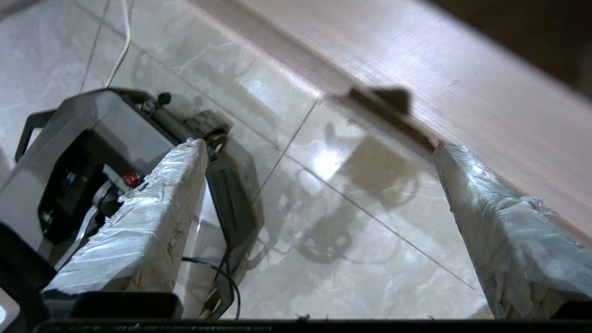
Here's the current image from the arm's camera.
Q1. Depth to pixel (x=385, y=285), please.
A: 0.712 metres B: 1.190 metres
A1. A

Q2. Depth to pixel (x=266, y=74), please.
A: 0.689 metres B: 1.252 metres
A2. A

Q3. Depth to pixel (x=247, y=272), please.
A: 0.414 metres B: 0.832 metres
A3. B

